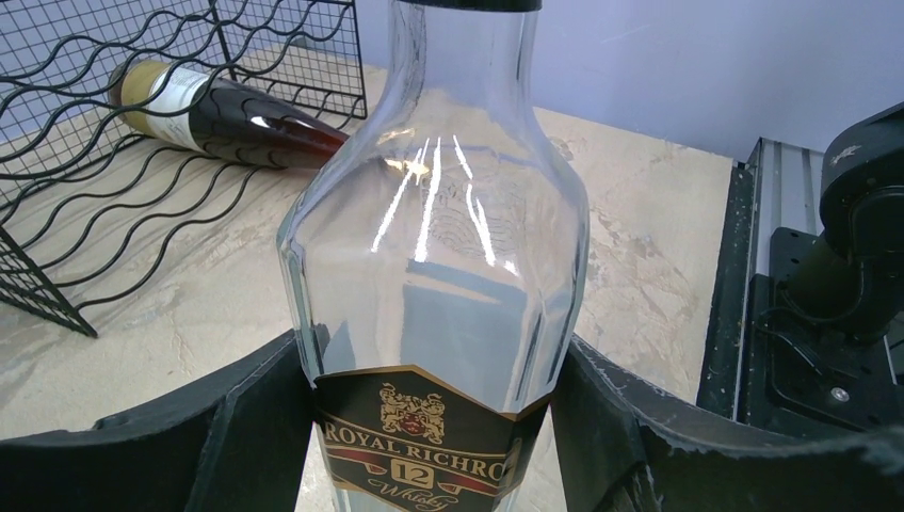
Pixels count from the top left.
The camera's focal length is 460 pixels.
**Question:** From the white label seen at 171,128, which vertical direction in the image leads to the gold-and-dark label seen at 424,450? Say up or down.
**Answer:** down

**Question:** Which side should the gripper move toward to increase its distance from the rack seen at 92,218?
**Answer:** right

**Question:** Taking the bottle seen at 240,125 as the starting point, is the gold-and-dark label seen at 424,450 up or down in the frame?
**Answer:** down

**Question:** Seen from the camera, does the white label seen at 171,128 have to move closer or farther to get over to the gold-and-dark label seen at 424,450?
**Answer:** closer

